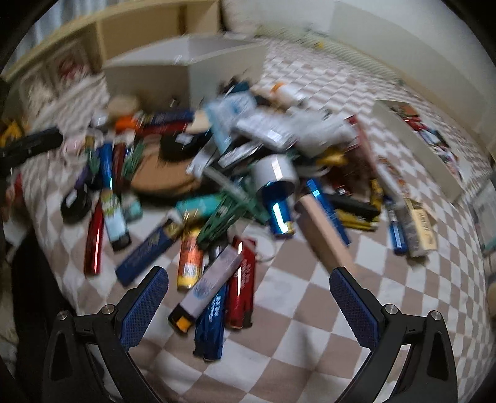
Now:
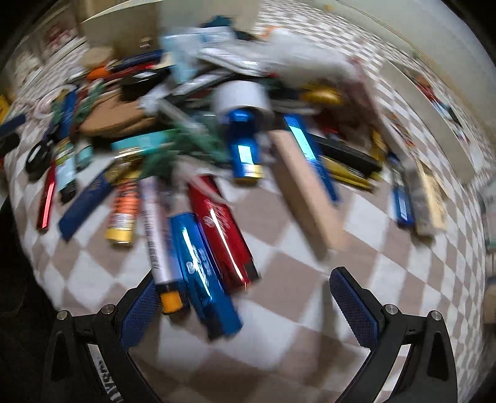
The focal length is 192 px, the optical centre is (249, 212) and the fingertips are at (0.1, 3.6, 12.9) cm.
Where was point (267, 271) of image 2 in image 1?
[303, 298]
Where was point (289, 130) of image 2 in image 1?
[311, 193]
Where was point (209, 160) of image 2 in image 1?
[253, 218]
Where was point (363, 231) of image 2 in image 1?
[369, 262]
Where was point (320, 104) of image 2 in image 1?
[330, 165]
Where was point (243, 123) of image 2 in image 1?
[276, 189]
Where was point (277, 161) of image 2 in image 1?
[302, 217]
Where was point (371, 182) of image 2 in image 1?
[373, 224]
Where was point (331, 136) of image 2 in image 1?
[340, 190]
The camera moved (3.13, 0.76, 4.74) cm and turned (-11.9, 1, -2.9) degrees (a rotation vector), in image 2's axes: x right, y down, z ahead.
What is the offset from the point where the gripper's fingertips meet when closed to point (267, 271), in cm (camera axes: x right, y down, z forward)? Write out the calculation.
Same point in image 1: (303, 298)
Lens distortion: too large to triangulate
Depth by eye ≈ 11.8 cm
Right of the camera = (x - centre x) × depth / focal length = (267 - 249) × 11.8 / 192 = 1.1 cm
Down from the camera = (y - centre y) × depth / focal length = (271 - 212) × 11.8 / 192 = 3.6 cm
From the fingertips = (right, down, depth) - fingertips = (1.1, 3.6, 11.8) - (0.1, 3.6, 12.9) = (1.0, 0.0, -1.1) cm
Between the fingers? yes
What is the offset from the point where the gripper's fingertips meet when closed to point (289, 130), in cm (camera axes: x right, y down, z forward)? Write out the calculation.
Same point in image 1: (311, 193)
Lens distortion: too large to triangulate
Depth by eye ≈ 13.9 cm
Right of the camera ≈ 3.1 cm
Down from the camera ≈ -6.5 cm
From the fingertips = (right, down, depth) - fingertips = (3.1, -6.5, 13.9) - (0.1, 3.6, 12.9) = (3.0, -10.1, 1.0) cm
Between the fingers? no
